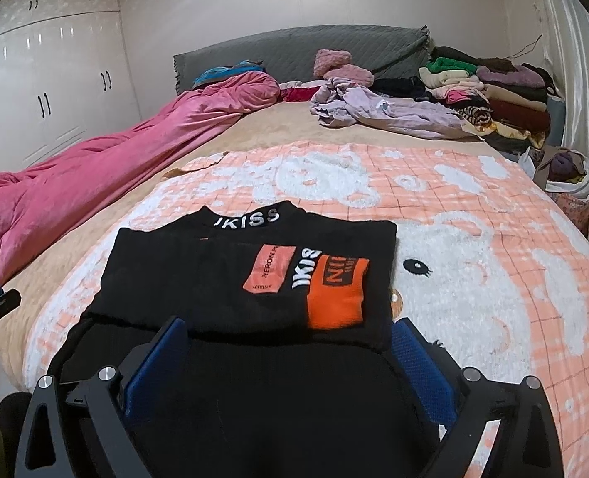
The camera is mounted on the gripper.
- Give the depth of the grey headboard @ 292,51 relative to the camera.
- Approximately 160.4 cm.
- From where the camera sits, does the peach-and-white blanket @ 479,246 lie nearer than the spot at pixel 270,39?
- Yes.
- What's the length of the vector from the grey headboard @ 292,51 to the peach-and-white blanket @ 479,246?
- Approximately 200.5 cm.
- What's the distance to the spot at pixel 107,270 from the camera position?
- Approximately 29.6 cm.
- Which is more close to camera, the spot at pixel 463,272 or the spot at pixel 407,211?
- The spot at pixel 463,272.
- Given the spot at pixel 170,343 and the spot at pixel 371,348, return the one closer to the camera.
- The spot at pixel 170,343.
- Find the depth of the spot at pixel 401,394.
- Approximately 15.5 cm.
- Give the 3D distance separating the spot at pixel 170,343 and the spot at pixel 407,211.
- Approximately 36.1 cm.
